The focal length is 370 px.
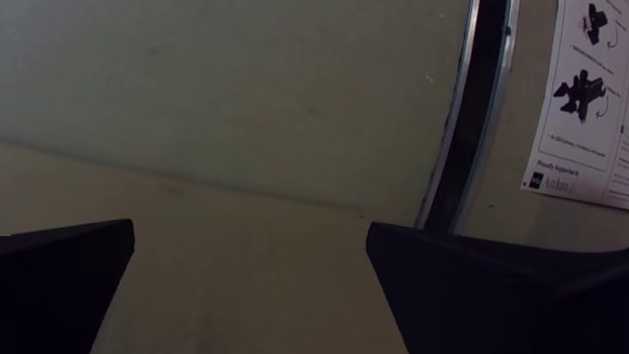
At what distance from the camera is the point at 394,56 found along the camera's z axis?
1.850ft

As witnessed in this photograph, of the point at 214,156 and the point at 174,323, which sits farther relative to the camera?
the point at 214,156

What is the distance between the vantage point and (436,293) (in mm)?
79

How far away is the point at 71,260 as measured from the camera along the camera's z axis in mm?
67

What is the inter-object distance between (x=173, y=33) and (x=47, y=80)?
0.745ft

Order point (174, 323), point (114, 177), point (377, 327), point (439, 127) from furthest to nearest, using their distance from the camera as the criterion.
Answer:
point (439, 127), point (114, 177), point (377, 327), point (174, 323)

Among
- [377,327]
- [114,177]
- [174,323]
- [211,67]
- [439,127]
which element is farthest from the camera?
[439,127]

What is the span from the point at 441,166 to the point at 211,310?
0.48 metres

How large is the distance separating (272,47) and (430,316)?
50.2cm

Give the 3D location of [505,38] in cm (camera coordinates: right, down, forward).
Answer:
(35.3, -23.3, 57.4)

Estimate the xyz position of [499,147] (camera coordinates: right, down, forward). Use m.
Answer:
(0.354, -0.046, 0.644)

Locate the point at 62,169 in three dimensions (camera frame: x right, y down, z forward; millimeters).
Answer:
(-347, -3, 433)

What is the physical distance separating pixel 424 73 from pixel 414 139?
4.38 inches

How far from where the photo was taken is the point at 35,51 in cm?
44.3

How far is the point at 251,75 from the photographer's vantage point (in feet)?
1.73

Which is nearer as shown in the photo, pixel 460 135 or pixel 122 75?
pixel 122 75

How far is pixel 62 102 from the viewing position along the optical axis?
47.8 centimetres

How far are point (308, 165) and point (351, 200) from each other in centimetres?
9.9

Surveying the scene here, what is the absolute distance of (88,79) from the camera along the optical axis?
0.48 m

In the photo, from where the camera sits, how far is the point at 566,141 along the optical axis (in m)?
0.67

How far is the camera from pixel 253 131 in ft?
1.82

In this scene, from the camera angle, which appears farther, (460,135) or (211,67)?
(460,135)

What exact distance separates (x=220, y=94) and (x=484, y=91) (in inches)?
17.91
